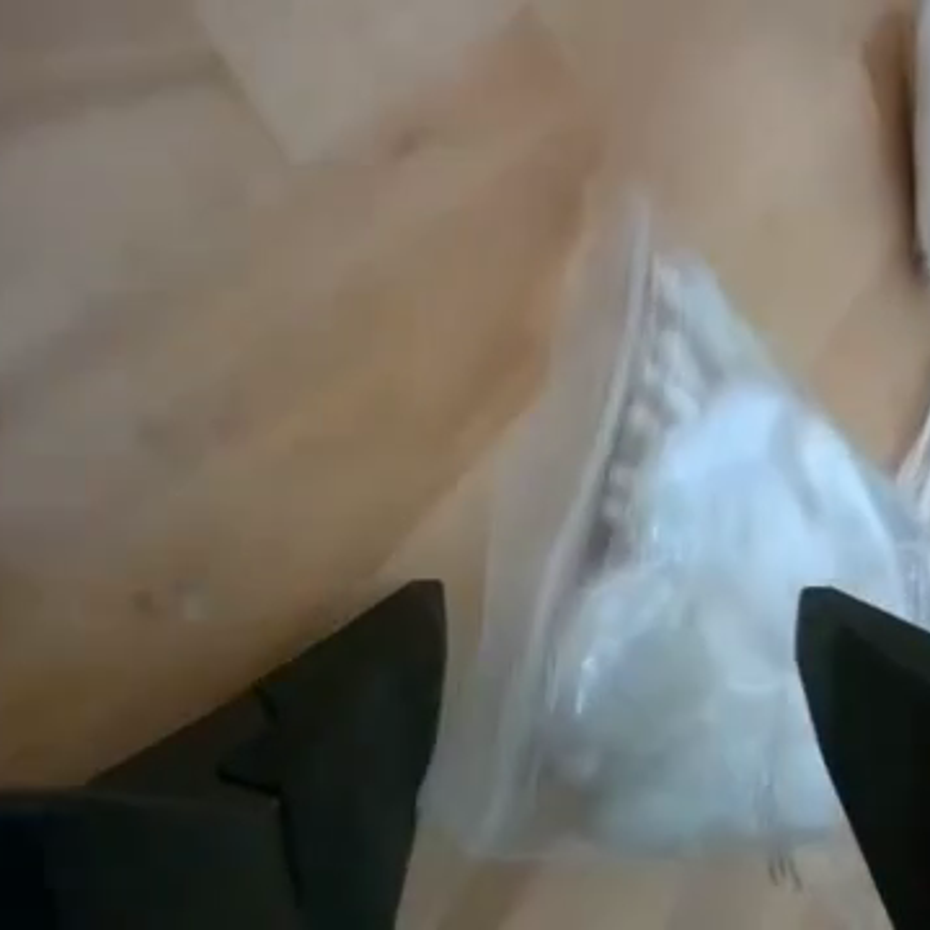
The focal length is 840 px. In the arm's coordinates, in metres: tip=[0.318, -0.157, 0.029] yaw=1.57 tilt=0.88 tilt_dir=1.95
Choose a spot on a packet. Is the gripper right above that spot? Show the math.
Packet: pixel (732, 621)
Where the gripper would land: (586, 612)
Error right in the image ≈ 0.024 m
Error up in the image ≈ -0.004 m
Image right, in the arm's axes = (cos(yaw), sin(yaw)) = (cos(1.57), sin(1.57)) = (0.001, 1.000)
Image up, in the arm's axes = (-sin(yaw), cos(yaw)) = (-1.000, 0.001)
Move = error right × image right + error up × image up = 0.024 × (0.001, 1.000) + (-0.004) × (-1.000, 0.001) = (0.004, 0.024) m
New position = tip + move = (0.318, -0.157) + (0.004, 0.024) = (0.322, -0.133) m
Length of the move = √(0.004² + 0.024²) = 0.024 m
Lined up (within 0.02 m)? 0.024 ≥ 0.02, so no
